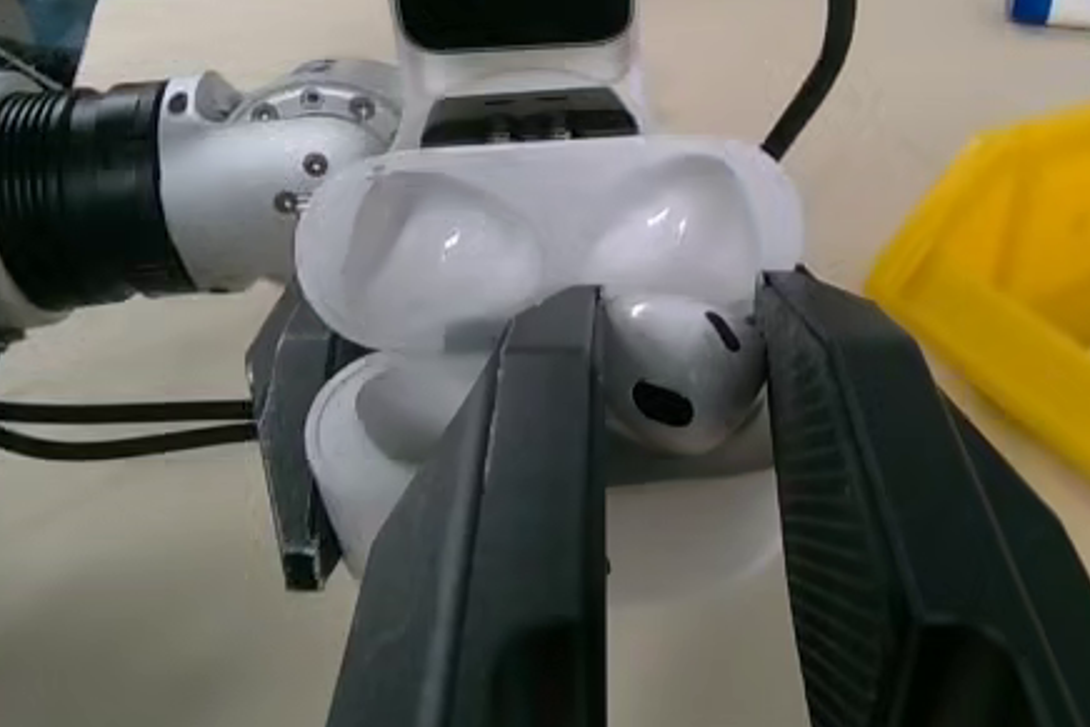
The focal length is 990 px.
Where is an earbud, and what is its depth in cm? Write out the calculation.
Location: (686, 361)
Endpoints: (680, 453), (686, 298)
Span in pixels = √((686 − 680)² + (453 − 298)²) = 155 px
Actual span ≈ 1.5 cm
Distance = focal length × actual span ÷ span in pixels = 990 × 1.5 ÷ 155 = 9.6 cm
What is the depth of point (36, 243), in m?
0.234
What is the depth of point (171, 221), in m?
0.236
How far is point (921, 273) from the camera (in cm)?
32.2
